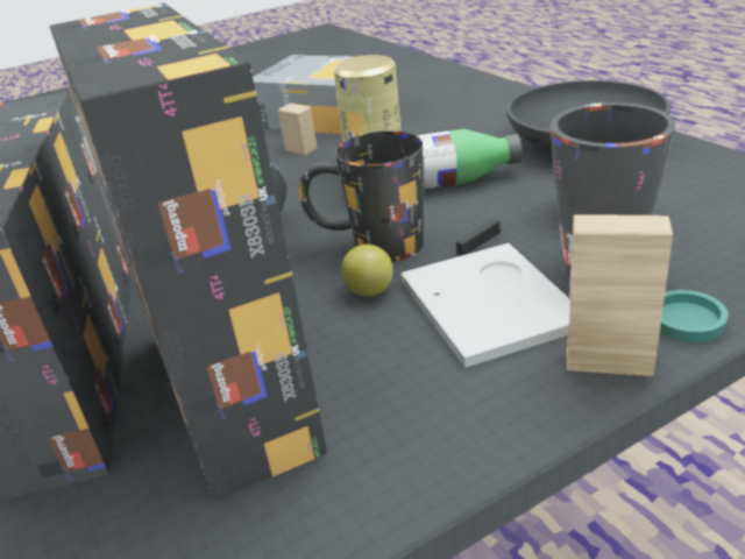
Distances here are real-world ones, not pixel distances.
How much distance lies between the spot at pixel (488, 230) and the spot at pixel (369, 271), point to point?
138 millimeters

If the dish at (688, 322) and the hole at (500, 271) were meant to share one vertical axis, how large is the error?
147 millimeters

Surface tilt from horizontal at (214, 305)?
90 degrees

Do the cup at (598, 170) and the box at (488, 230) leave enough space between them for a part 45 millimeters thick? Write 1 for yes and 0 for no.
1

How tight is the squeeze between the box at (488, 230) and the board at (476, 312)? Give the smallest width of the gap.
13 millimeters

